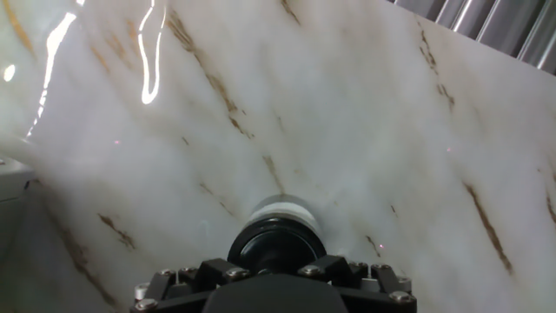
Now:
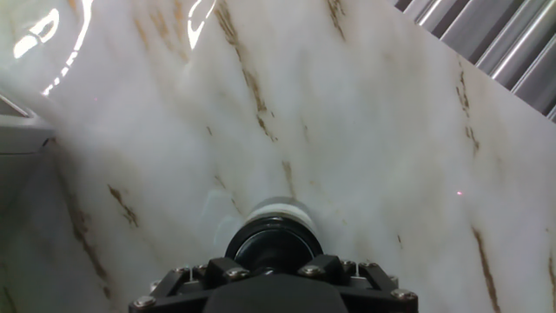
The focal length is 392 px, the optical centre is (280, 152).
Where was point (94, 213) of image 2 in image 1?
[90, 244]
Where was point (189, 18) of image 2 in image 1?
[140, 32]
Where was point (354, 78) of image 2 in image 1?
[316, 60]
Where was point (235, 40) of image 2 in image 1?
[192, 46]
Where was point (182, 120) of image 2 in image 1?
[157, 136]
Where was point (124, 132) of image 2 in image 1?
[103, 159]
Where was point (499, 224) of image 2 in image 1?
[489, 175]
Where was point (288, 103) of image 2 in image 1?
[257, 97]
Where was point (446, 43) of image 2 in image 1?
[401, 5]
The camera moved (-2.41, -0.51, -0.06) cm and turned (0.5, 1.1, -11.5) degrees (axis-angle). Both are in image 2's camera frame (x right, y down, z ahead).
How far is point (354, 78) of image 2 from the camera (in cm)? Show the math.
Same point in image 1: (316, 60)
Lens distortion: small
With the camera's turn undone = (316, 60) rotated by (-0.5, -1.1, 11.5) degrees = (326, 72)
Disparity in x = 326 − 354 = -28 px
Pixels from centre = 326 − 280 = 46 px
Depth = (focal length × move right − pixels from centre × move ahead) / disparity = (392 × (-2.41) − 46 × (-0.06)) / (-28) = (-944.72 − (-2.76)) / (-28) = -941.96 / (-28) = 33.6 cm
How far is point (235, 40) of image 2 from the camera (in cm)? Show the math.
Same point in image 1: (192, 46)
Lens distortion: small
With the camera's turn undone = (192, 46) rotated by (-0.5, -1.1, 11.5) degrees = (207, 33)
Disparity in x = 207 − 235 = -28 px
Pixels from centre = 207 − 280 = -73 px
Depth = (focal length × move right − pixels from centre × move ahead) / disparity = (392 × (-2.41) − (-73) × (-0.06)) / (-28) = (-944.72 − 4.38) / (-28) = -949.1 / (-28) = 33.9 cm
